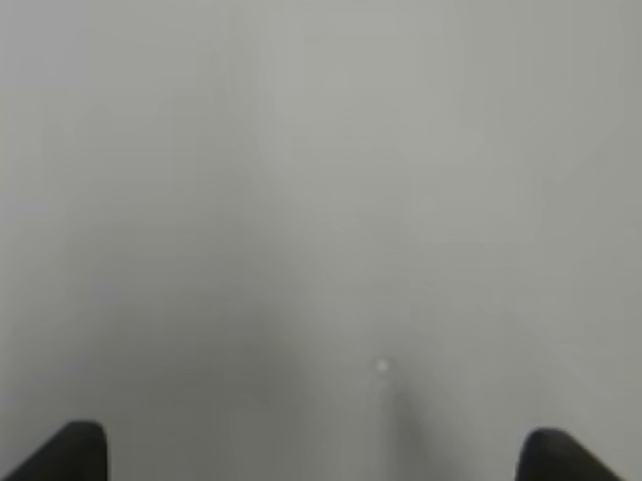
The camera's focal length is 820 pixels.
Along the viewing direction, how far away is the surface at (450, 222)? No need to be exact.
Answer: 24 centimetres.
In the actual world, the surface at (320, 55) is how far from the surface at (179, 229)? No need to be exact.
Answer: That's roughly 8 centimetres.
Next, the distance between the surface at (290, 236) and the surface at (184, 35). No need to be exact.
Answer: About 8 centimetres, straight-line.
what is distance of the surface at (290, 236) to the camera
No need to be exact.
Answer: I'd estimate 24 centimetres.
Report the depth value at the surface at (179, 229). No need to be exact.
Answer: Roughly 24 centimetres.
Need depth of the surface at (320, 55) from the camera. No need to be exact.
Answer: Approximately 27 centimetres.
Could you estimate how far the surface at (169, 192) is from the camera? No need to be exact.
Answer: Roughly 25 centimetres from the viewpoint.
